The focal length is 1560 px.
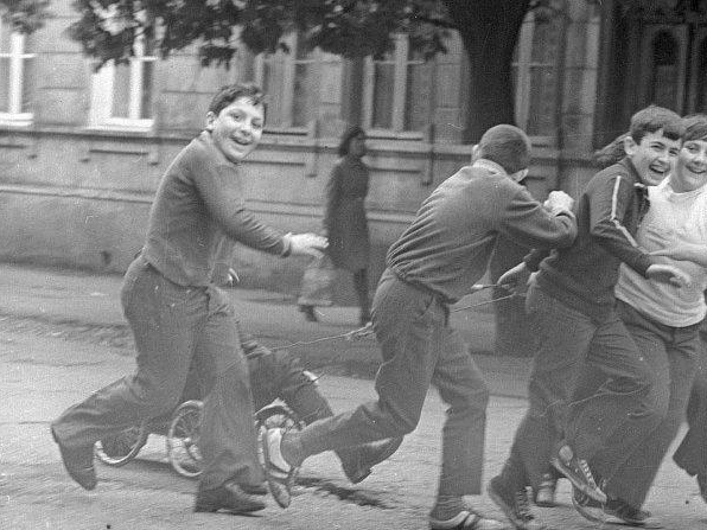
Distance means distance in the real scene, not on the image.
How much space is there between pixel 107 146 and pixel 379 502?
12.5 meters

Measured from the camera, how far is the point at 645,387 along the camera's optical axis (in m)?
6.14

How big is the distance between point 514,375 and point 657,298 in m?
4.47

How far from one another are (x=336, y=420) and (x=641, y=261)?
1335mm

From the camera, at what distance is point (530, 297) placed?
250 inches

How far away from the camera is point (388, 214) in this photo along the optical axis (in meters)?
15.7

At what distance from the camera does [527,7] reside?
1118 centimetres

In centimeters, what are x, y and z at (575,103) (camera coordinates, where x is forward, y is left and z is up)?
(1469, -210, 153)

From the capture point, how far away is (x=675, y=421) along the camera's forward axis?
626 cm

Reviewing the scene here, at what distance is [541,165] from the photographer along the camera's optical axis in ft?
48.3

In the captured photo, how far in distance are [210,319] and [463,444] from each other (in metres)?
1.11

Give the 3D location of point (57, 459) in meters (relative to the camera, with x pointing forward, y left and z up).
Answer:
(7.09, 1.34, -0.88)

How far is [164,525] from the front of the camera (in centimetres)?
580

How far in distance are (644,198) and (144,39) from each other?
6038 mm

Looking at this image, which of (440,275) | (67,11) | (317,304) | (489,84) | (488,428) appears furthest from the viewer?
(67,11)

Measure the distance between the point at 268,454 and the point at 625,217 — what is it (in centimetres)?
172

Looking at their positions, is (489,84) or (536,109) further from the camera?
(536,109)

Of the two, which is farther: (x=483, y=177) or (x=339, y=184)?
(x=339, y=184)

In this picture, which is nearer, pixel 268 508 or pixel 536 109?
pixel 268 508

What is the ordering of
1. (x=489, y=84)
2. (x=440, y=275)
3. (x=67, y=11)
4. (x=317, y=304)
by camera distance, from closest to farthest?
(x=440, y=275), (x=489, y=84), (x=317, y=304), (x=67, y=11)

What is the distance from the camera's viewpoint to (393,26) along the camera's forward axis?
11.4 m

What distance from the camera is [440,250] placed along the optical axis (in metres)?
5.88

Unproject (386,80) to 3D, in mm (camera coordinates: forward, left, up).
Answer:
(16416, -344, 1950)
